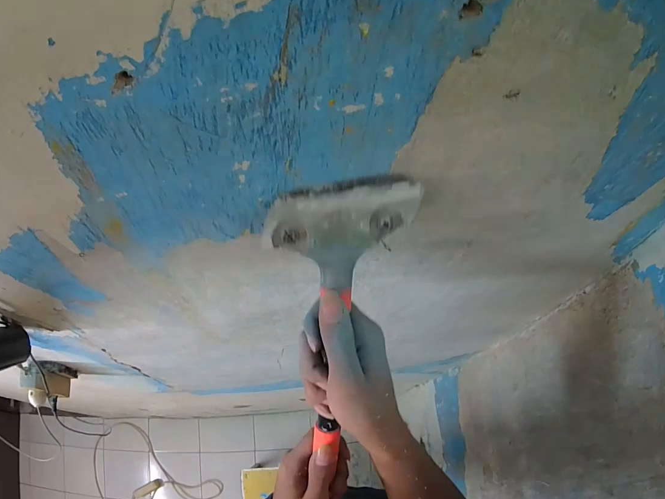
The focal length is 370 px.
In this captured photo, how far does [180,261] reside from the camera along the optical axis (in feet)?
0.93

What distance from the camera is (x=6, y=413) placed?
4.867 feet

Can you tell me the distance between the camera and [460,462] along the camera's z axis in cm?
98.4

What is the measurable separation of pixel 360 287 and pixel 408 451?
0.17 meters

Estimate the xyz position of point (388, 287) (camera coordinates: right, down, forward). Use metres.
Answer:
(0.061, 0.040, 0.404)

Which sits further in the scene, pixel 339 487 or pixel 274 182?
pixel 339 487

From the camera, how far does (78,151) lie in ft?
0.52

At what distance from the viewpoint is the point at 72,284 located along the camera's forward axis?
0.923 feet

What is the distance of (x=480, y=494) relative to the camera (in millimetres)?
814

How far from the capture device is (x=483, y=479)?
2.718 feet

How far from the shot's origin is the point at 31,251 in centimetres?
22.2

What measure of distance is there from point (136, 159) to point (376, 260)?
0.731 feet

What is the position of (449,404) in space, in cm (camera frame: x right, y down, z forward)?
(40.5, 48.9, 111.6)

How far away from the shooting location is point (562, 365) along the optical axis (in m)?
0.57

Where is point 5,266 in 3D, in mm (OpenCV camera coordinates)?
(-273, 5, 226)

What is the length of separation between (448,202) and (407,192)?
0.06 metres

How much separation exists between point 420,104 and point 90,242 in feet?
0.78

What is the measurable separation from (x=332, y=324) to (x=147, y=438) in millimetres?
2022

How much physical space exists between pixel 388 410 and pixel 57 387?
62.1cm
